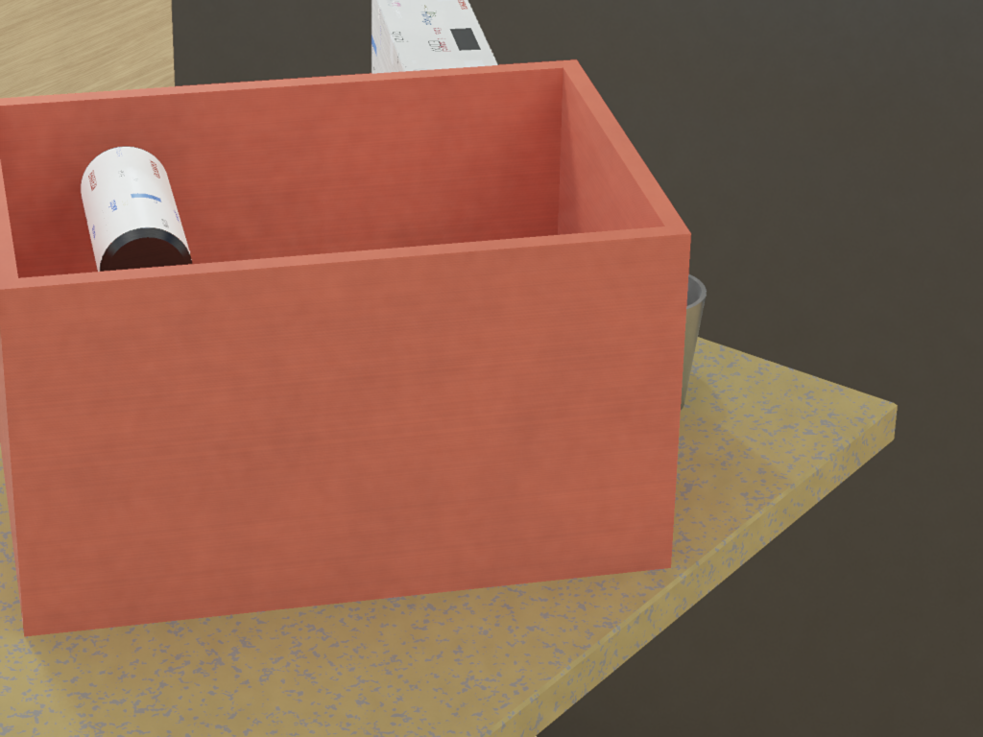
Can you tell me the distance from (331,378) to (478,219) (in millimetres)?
286

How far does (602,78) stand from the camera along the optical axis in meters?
2.254

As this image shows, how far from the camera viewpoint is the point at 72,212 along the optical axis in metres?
1.679

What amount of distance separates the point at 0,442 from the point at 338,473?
294 millimetres

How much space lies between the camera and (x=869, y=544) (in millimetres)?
2276

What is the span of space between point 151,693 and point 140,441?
0.453 feet

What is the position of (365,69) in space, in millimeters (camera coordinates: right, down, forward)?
(-113, -267, 2409)

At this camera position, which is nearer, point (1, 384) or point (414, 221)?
point (1, 384)

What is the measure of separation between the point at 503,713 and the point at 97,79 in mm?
2714

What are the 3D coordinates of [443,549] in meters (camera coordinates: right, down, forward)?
(-0.027, 0.105, 1.559)

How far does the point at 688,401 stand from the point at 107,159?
0.422 m

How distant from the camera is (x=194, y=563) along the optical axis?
60.08 inches

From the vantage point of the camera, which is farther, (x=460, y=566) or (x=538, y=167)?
(x=538, y=167)

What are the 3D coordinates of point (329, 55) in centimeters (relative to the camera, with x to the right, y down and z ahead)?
(-14.6, -28.2, 242.8)

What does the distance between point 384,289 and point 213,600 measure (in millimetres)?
214

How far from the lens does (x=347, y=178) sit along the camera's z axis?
1.709 meters

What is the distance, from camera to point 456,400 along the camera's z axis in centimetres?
151.3

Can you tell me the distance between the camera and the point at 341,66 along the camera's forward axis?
2.425 m

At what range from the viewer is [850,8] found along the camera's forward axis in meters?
2.085

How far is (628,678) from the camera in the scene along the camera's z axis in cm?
250.6
